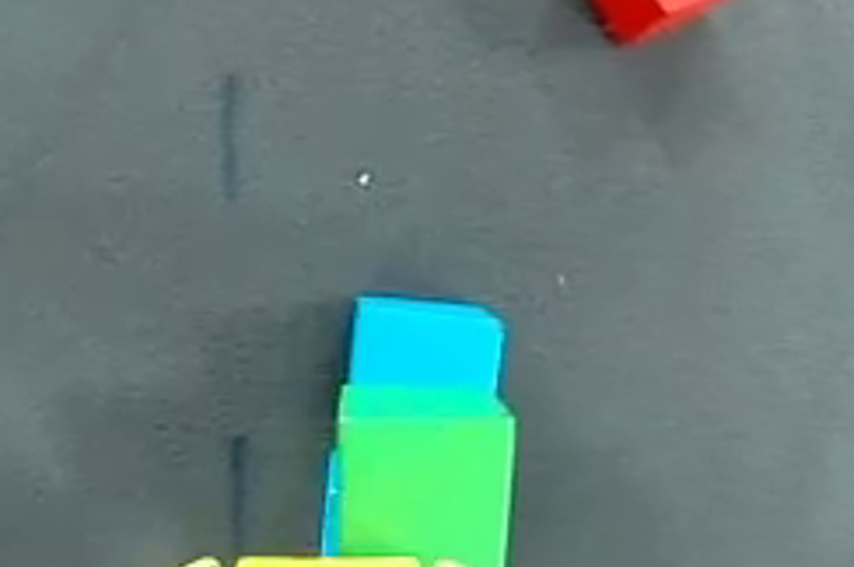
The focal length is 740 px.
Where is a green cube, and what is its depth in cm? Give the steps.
Position in the image: (425, 453)
Edge pixels: (344, 476), (508, 484)
Size in pixels = sqrt((508 - 344)^2 + (484 - 476)^2) = 164 px
Real size: about 2.8 cm
Distance from the camera = focal length * real size / size in pixels = 740 * 2.8 / 164 = 12.6 cm
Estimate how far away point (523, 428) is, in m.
0.18
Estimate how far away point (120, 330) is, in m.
0.18
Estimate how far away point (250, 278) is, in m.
0.18
